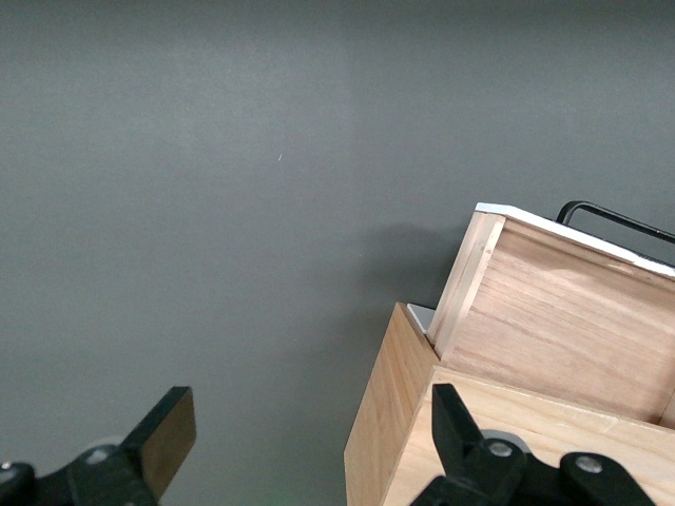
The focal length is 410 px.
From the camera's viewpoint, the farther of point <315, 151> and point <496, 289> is point <315, 151>.
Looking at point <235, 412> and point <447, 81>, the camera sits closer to point <447, 81>.
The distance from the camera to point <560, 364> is 48 cm.
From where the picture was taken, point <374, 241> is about 56 cm away.
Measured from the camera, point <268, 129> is 53 cm away.
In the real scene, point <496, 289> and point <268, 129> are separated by 34 cm, point to point.
